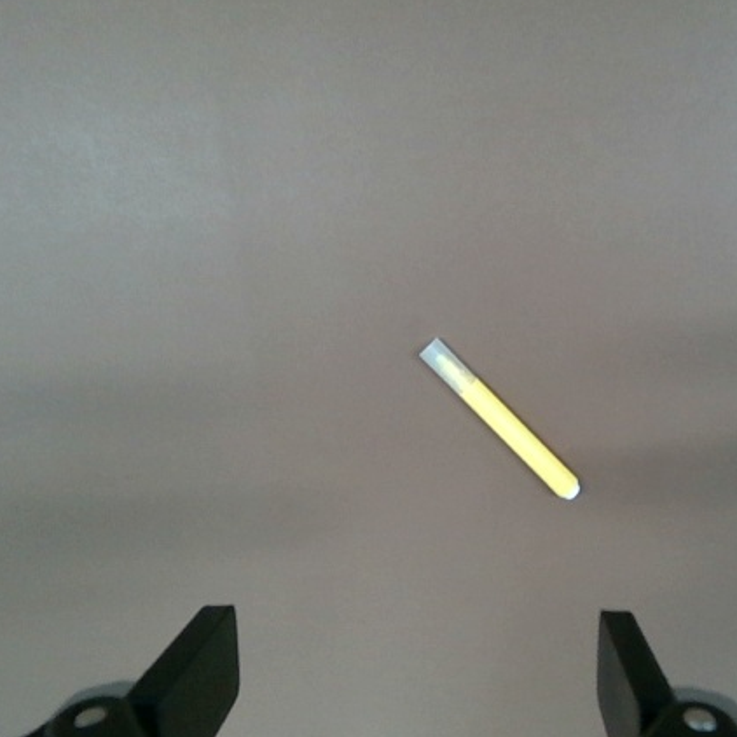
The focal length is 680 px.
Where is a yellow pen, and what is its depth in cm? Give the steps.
Position in the image: (500, 423)
Edge pixels: (428, 345), (575, 495)
Span in pixels = √((575 − 428)² + (495 − 345)²) = 210 px
Actual span ≈ 13.2 cm
Distance = focal length × actual span / span in pixels = 680 × 13.2 / 210 = 42.7 cm
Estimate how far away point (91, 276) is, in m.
0.412
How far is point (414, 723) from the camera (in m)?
0.478
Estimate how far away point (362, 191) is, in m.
0.397
